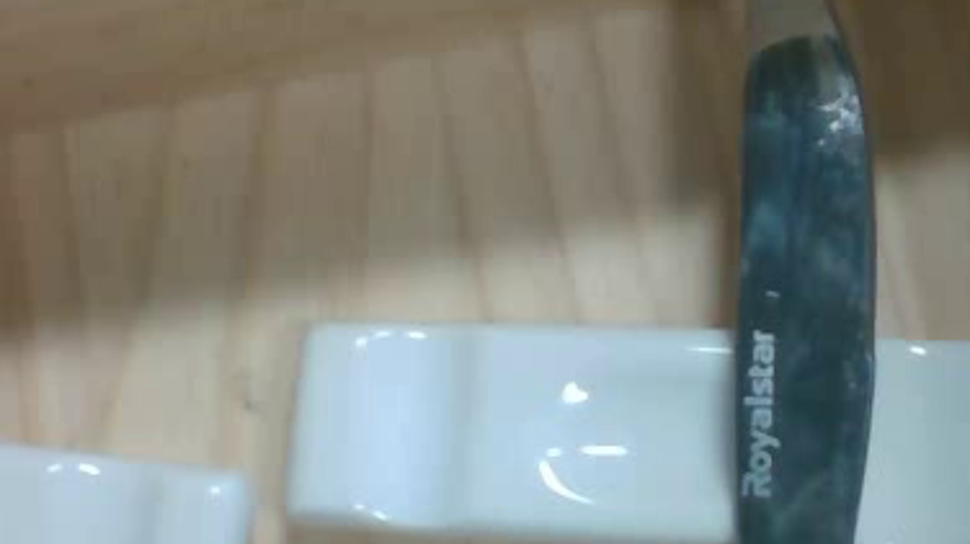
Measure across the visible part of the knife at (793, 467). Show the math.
True span ≈ 1.7 cm
Edge pixels: (739, 467), (862, 467)
Span in pixels = 862 - 739 = 123 px
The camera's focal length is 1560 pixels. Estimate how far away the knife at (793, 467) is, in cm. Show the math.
Distance from the camera = focal length * true span / span in pixels = 1560 * 1.7 / 123 = 21.6 cm
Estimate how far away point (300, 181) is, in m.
0.25
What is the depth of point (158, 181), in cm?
24.9
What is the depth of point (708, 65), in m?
0.25
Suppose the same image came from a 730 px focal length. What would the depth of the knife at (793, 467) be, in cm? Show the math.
Distance from the camera = focal length * true span / span in pixels = 730 * 1.7 / 123 = 10.1 cm
